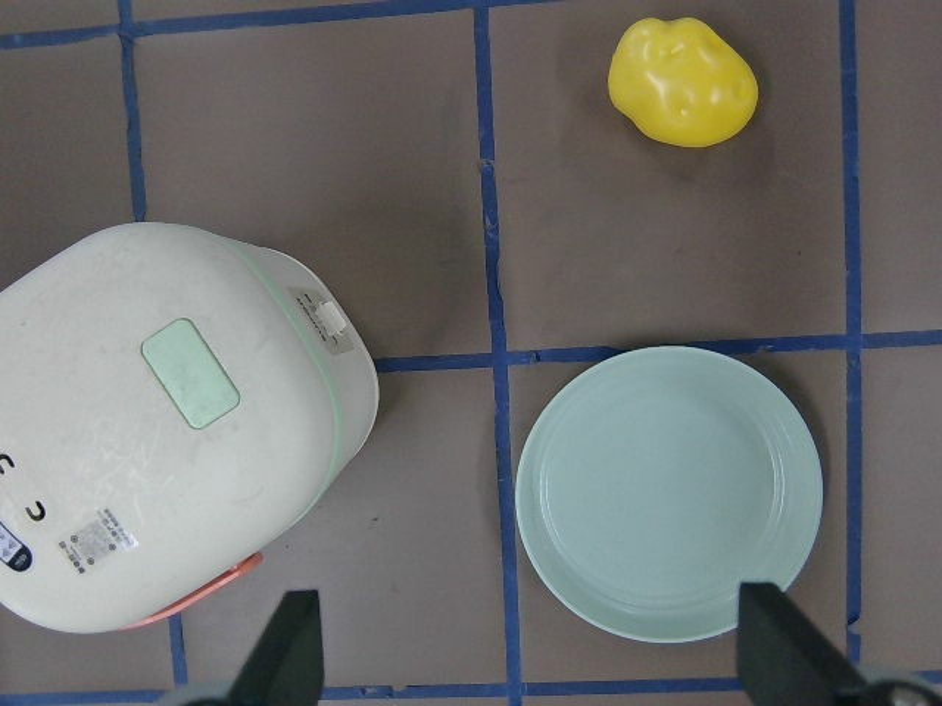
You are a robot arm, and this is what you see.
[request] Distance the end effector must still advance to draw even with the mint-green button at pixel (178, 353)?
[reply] Approximately 5.6 in.
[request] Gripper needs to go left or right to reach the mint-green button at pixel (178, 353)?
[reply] Left.
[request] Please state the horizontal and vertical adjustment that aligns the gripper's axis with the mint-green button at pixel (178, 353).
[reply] 5.6 in to the left / 1.8 in up.
